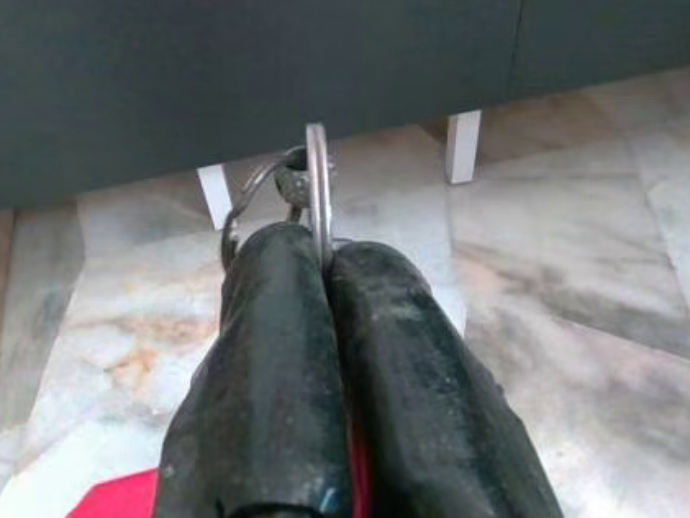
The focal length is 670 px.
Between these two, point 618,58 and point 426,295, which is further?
point 618,58

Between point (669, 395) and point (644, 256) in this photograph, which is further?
point (644, 256)

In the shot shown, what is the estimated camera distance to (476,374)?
0.209ft

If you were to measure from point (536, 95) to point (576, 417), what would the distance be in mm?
428

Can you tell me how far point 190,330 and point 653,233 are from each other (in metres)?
0.72

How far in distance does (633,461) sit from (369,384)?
864 mm

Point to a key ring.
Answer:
(313, 194)

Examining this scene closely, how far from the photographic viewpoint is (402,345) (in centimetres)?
6.5

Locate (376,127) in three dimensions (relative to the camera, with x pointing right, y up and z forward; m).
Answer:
(0.040, 0.178, 0.887)

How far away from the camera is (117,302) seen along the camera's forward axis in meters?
1.01

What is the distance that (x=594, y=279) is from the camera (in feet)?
3.26

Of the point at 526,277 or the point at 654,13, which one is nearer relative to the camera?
the point at 654,13

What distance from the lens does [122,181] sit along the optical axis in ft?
2.77

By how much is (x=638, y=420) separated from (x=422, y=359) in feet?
2.92

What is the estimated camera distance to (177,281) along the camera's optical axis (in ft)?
3.38

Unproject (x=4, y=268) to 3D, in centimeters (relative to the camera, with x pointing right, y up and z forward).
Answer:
(-54.9, -1.4, 102.6)

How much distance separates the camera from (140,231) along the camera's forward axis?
110.2 cm

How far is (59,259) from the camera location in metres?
1.07
